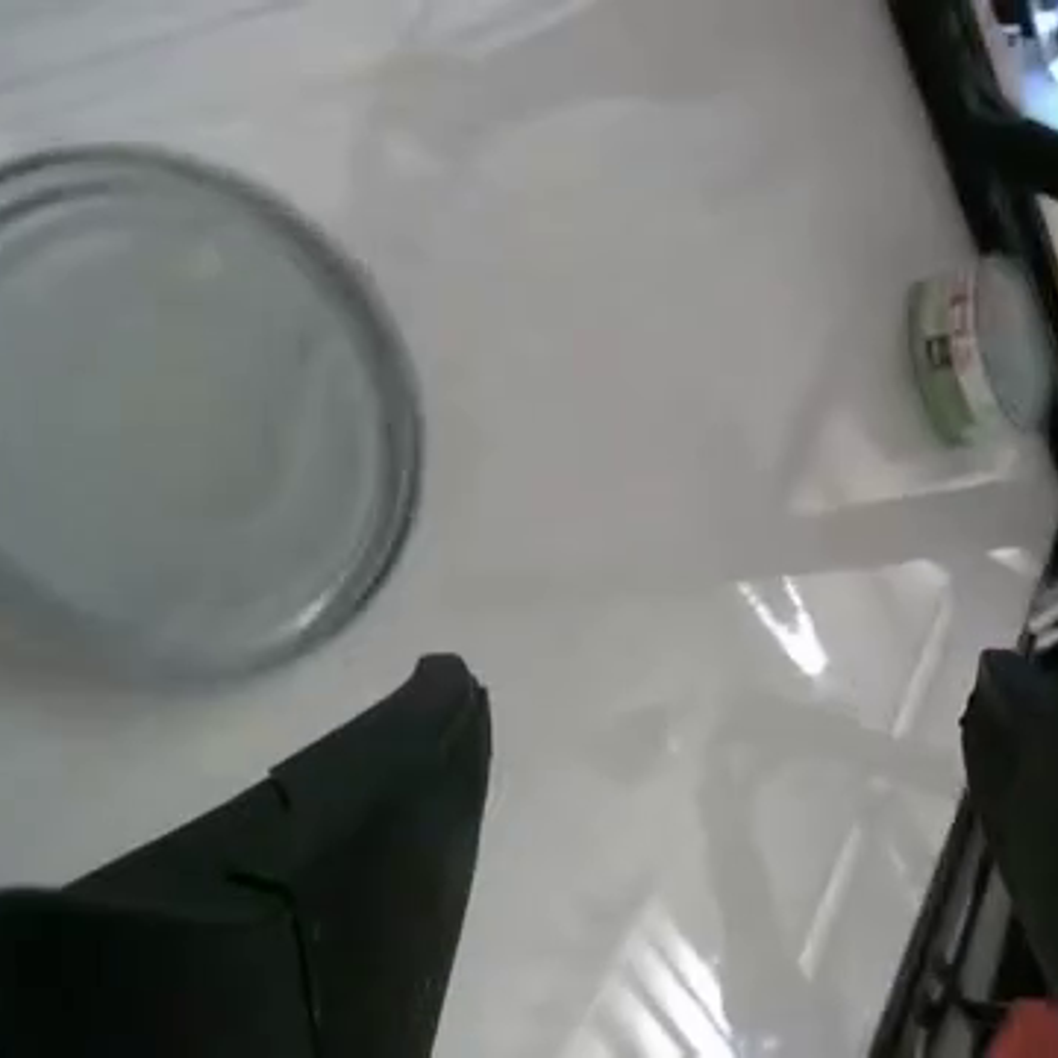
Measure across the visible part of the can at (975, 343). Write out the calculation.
Physical size ≈ 8.4 cm
Endpoints: (952, 275), (1007, 439)
Size in pixels = sqrt((1007 - 952)^2 + (439 - 275)^2) = 173 px
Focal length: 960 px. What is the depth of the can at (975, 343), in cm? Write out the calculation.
Distance from the camera = focal length * physical size / size in pixels = 960 * 8.4 / 173 = 46.6 cm
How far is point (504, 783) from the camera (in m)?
0.234
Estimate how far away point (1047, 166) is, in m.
0.505
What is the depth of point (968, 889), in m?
0.416
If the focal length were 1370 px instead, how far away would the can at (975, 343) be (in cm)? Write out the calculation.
Distance from the camera = focal length * physical size / size in pixels = 1370 * 8.4 / 173 = 66.5 cm
